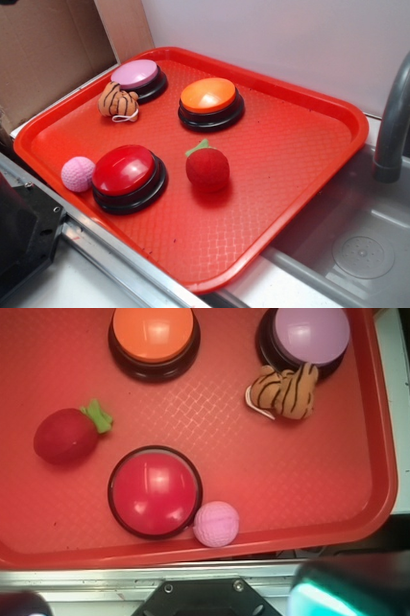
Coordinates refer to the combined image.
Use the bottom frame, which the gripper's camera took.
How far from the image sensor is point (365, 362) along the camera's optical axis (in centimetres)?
32.7

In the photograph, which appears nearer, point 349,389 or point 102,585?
point 102,585

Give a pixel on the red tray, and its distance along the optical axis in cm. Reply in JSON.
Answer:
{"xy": [337, 483], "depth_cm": 31.2}

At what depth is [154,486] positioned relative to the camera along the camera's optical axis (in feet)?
0.85

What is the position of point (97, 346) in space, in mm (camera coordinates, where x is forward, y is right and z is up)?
(307, -103, 113)

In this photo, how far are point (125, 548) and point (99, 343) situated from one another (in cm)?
19.8

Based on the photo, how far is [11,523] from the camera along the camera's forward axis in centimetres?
27.6

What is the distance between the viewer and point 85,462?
0.29 metres

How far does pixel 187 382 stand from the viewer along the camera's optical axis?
12.20 inches

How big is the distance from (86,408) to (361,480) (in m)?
0.27

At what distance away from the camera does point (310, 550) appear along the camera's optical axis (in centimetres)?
29.8

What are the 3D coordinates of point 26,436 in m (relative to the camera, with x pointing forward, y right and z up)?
(0.289, -0.169, 0.026)

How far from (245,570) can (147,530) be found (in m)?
0.10

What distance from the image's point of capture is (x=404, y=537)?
31.8 centimetres

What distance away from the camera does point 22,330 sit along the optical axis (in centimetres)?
30.4

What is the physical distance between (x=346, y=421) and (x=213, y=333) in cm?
15.6
